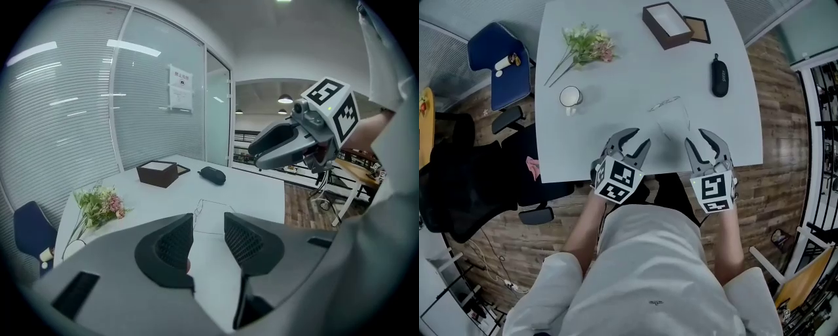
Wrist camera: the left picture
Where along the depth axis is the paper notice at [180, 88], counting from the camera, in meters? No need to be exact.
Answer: 0.88 m
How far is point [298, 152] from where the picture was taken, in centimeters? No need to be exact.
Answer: 11 cm
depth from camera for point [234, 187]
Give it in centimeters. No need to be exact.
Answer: 48 cm
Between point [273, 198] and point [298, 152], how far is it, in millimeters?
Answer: 352 mm
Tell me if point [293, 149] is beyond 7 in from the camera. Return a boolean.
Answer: False
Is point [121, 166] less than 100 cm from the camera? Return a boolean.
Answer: True
